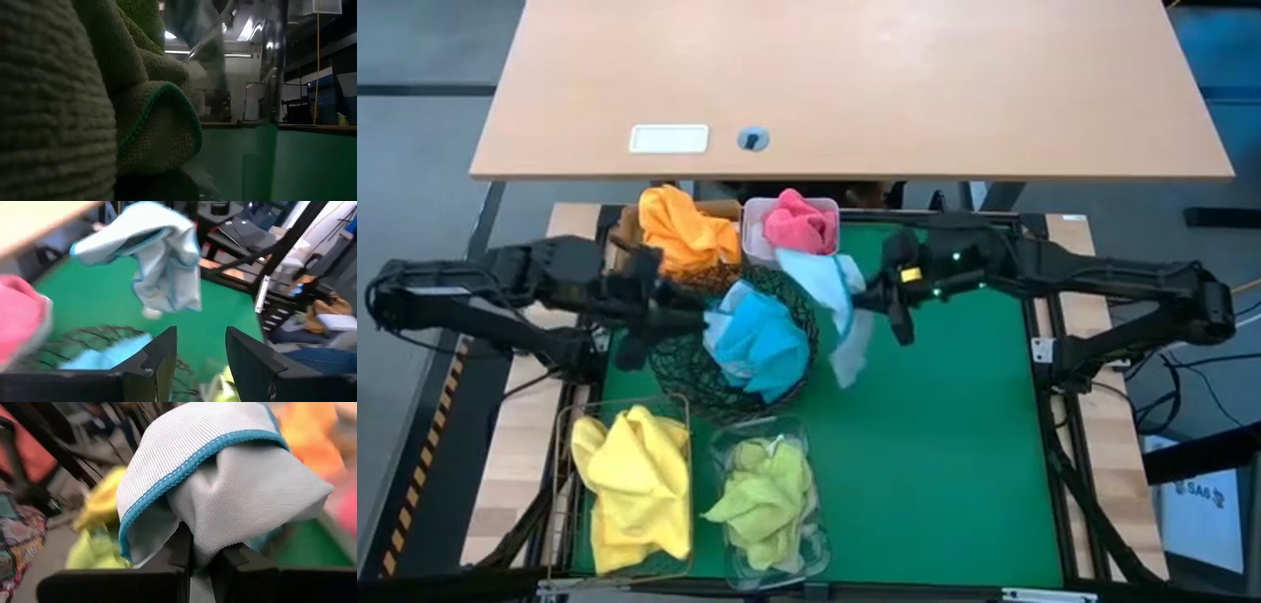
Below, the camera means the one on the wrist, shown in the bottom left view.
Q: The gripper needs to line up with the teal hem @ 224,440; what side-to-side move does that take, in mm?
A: Right by 11 millimeters.
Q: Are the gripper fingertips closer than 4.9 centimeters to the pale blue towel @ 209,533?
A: Yes.
